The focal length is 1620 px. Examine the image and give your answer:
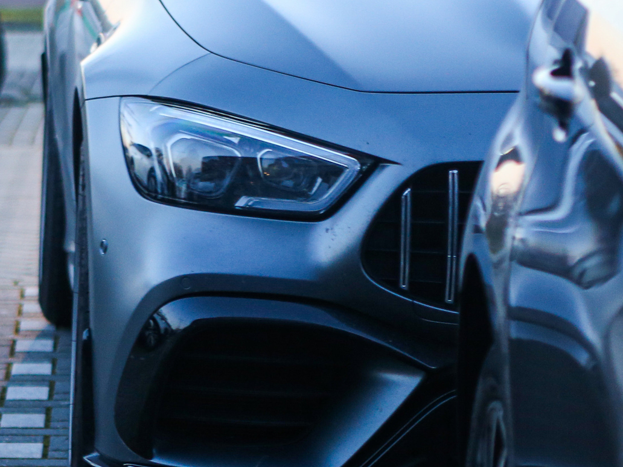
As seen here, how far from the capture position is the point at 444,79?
301cm

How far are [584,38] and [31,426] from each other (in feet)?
9.24

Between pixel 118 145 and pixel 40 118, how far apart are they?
27.4ft

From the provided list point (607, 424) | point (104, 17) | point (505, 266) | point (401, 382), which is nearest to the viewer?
point (607, 424)

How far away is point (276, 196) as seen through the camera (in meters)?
2.97

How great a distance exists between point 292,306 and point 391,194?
272 mm

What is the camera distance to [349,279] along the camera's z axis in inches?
116

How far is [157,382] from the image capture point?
9.87ft

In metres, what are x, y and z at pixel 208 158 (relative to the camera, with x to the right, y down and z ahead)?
(-0.19, -0.14, 3.00)

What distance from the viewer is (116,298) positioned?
304 centimetres

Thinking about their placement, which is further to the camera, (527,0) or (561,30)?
(527,0)

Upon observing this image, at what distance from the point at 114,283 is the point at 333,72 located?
0.57 meters

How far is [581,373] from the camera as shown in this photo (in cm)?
157

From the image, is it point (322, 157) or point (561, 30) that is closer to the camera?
point (561, 30)

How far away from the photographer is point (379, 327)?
296cm

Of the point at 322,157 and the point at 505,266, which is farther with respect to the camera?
the point at 322,157

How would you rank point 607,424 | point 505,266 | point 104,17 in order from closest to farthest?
point 607,424
point 505,266
point 104,17

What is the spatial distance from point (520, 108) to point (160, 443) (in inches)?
47.5

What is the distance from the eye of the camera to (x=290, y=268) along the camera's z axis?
294cm

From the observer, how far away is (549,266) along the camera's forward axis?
1.73 meters

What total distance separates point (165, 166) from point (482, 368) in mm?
1036

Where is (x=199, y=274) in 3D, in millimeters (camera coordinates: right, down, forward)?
(-204, 75, 2946)

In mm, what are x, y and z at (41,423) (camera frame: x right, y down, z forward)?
(-741, 523, 4463)
